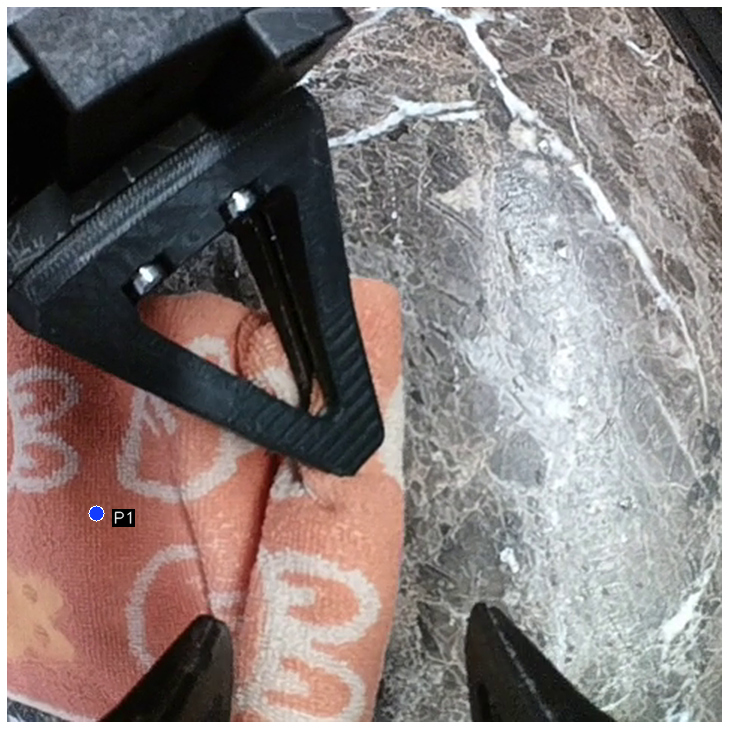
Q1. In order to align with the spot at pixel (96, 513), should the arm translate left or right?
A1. left

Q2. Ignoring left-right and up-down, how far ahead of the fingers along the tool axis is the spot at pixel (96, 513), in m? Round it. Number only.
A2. 0.04

